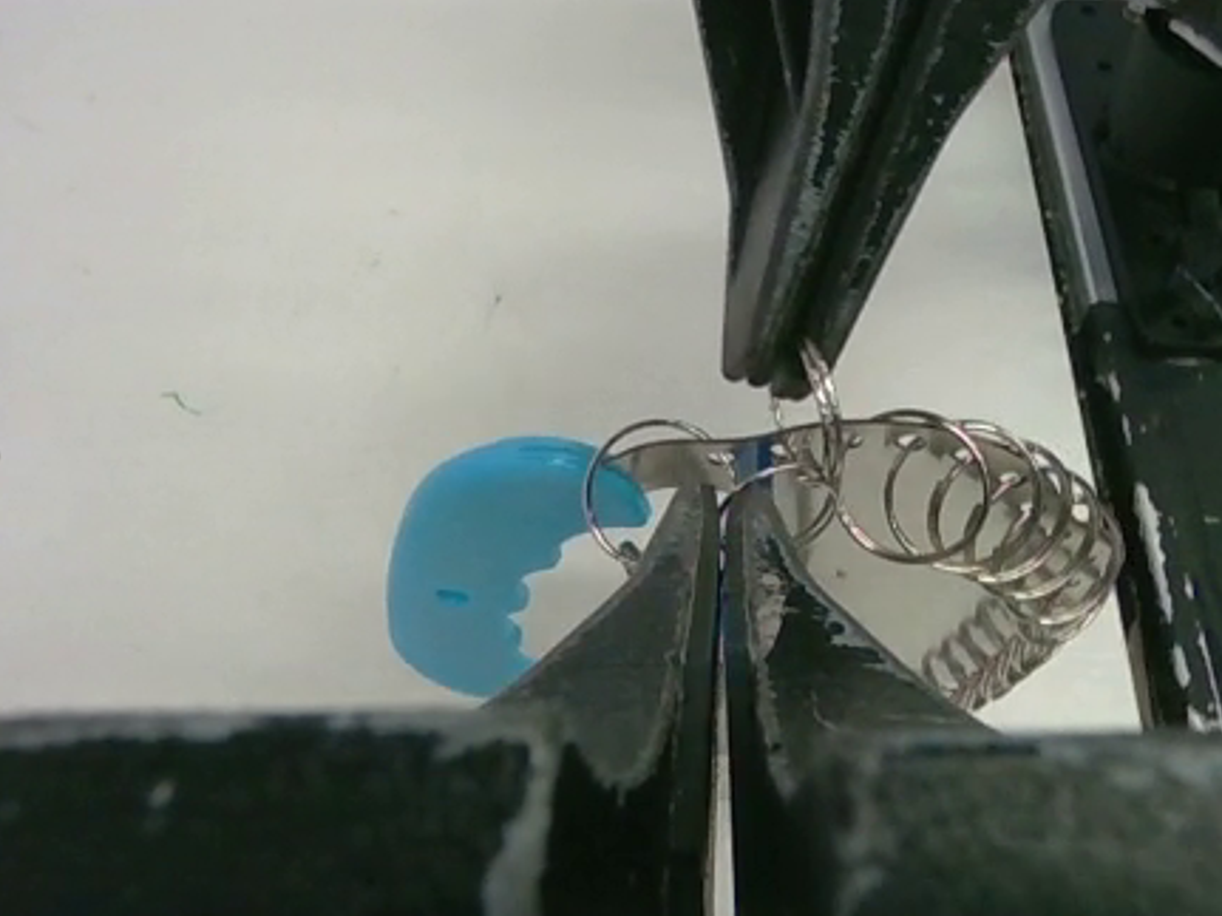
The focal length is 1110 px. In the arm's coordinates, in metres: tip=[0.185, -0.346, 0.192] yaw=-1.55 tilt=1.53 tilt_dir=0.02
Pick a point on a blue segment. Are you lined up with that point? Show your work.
Blue segment: at (491, 517)
Going straight down, the gripper lands at: (744, 850)
Offset right in the picture ≈ -0.038 m
Offset up in the picture ≈ 0.013 m
Picture right, in the arm's axes = (cos(yaw), sin(yaw)) = (cos(-1.55), sin(-1.55)) = (0.021, -1.000)
Picture up, in the arm's axes = (-sin(yaw), cos(yaw)) = (1.000, 0.021)
Move = offset right · picture right + offset up · picture up = -0.038 · (0.021, -1.000) + 0.013 · (1.000, 0.021) = (0.012, 0.038) m
New position = tip + move = (0.185, -0.346) + (0.012, 0.038) = (0.197, -0.308) m
Length of the move = √(0.012² + 0.038²) = 0.040 m
Lined up (within 0.02 m)? 0.040 ≥ 0.02, so no
